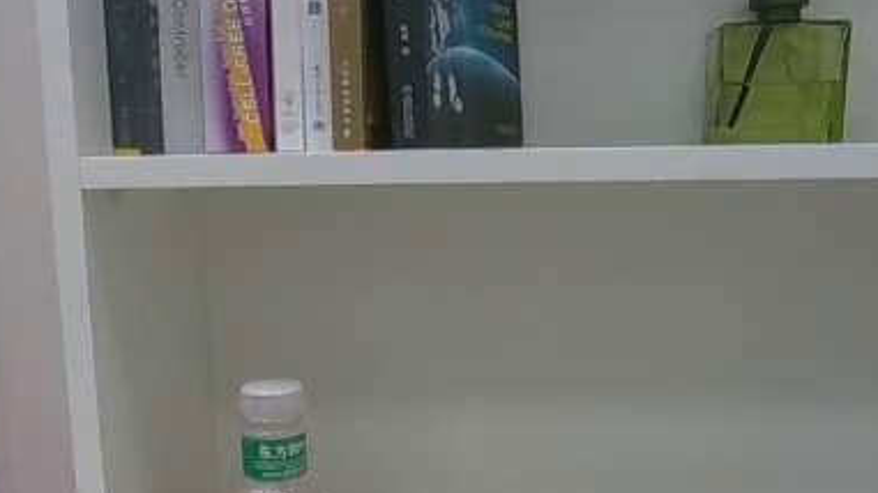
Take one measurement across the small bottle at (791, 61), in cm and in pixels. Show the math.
Real size ≈ 9.6 cm
Edge pixels: (708, 59), (846, 63)
Apparent size = √((846 - 708)² + (63 - 59)²) = 138 px
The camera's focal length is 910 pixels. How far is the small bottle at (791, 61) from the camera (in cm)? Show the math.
Depth = focal length × real size / apparent size = 910 × 9.6 / 138 = 63.3 cm
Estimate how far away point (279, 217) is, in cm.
74.7
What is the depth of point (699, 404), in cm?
74.2
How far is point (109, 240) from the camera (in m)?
0.55
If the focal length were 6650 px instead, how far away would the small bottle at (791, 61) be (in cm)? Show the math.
Depth = focal length × real size / apparent size = 6650 × 9.6 / 138 = 462.6 cm
